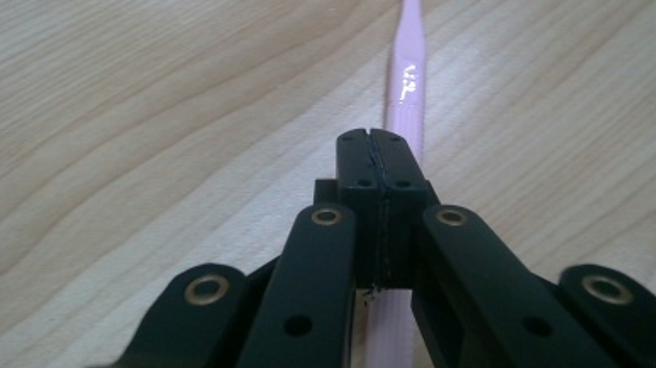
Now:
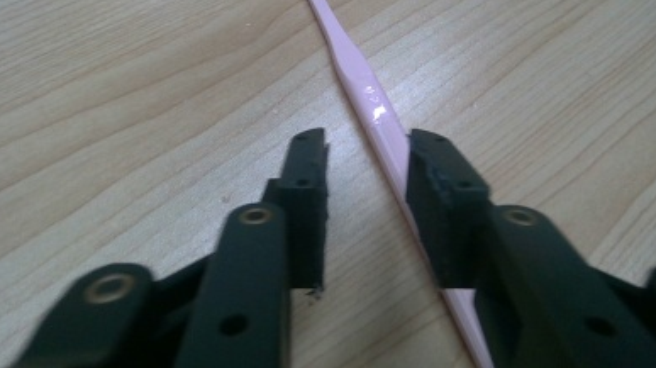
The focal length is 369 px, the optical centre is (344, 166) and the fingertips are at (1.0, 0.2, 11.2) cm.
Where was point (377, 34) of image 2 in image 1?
[462, 12]
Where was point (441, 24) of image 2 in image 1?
out of view
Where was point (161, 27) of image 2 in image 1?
[250, 17]
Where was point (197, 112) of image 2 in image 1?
[292, 96]
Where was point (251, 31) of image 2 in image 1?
[336, 15]
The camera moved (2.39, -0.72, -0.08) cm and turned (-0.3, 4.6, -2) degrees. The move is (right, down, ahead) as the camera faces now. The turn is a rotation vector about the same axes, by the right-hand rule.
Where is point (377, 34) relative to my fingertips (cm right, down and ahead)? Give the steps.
Match in image 1: (462, 12)
Lens distortion: small
Without the rotation = (462, 12) rotated by (0.3, -4.6, 2) degrees = (435, 17)
Disparity in x = 435 - 377 = 58 px
Pixels from centre = 435 - 344 = 91 px
Depth = (focal length * move right - pixels from centre * move ahead) / disparity = (369 * 2.39 - 91 * (-0.08)) / 58 = (881.91 - (-7.28)) / 58 = 889.19 / 58 = 15.3 cm
Right of the camera = (x - centre x) * depth / focal length = (377 - 344) * 15.3 / 369 = 1.4 cm
Down from the camera = (y - centre y) * depth / focal length = (34 - 166) * 15.3 / 369 = -5.5 cm
Offset = (right, down, depth) - fingertips = (1.4, -5.5, 15.3) - (1.0, 0.2, 11.2) = (0.4, -5.7, 4.1) cm
Would closing now pinch that exact spot? no
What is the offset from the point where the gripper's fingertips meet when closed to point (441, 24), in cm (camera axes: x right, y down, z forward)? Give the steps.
Match in image 1: out of view, so can't triangulate
Depth by eye ~ 15.7 cm
Right of the camera = (x - centre x) * depth / focal length = (441 - 344) * 15.7 / 369 = 4.1 cm
Down from the camera = (y - centre y) * depth / focal length = (24 - 166) * 15.7 / 369 = -6.0 cm
Offset = (right, down, depth) - fingertips = (4.1, -6.0, 15.7) - (1.0, 0.2, 11.2) = (3.1, -6.2, 4.5) cm
Would closing now pinch that exact spot? no
